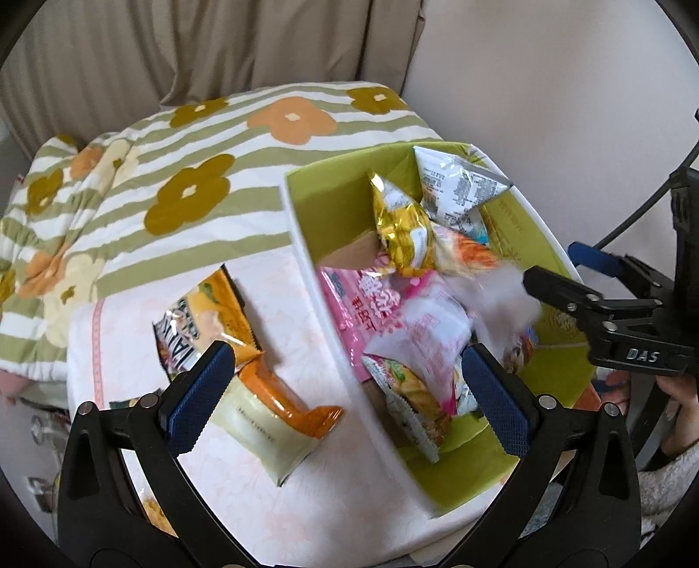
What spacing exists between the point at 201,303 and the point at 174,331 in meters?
0.044

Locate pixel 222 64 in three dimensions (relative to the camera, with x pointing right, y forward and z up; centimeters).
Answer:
(-52.0, 75.9, 83.7)

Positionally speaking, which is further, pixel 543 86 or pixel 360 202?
pixel 543 86

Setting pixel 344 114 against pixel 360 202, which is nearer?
pixel 360 202

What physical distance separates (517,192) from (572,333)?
182 mm

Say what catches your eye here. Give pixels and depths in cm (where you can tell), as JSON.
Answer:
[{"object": "pink printed pouch", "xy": [372, 306], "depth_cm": 25.6}, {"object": "gold foil packet", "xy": [404, 230], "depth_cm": 26.4}, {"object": "pale pink tablecloth", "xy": [261, 502]}, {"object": "silver-white crinkled bag", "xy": [458, 184], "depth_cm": 27.0}, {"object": "orange-and-cream wrapped pastry", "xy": [271, 414], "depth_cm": 20.4}, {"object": "yellow-and-black printed bag", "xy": [204, 315], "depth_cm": 22.3}]

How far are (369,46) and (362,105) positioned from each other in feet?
1.267

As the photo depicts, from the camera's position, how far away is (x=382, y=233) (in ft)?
0.914

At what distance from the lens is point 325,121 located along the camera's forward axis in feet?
2.648

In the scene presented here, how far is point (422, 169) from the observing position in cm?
29.0

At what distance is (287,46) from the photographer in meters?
0.785

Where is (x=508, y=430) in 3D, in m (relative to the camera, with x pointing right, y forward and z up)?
(0.052, 0.066, -0.053)

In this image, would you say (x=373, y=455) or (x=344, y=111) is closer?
(x=373, y=455)

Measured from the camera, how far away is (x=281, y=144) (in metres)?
0.688

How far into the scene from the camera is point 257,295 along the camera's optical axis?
0.318 metres

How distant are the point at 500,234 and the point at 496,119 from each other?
0.730m

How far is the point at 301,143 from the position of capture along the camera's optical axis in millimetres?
721

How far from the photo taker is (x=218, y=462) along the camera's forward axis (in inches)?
8.29
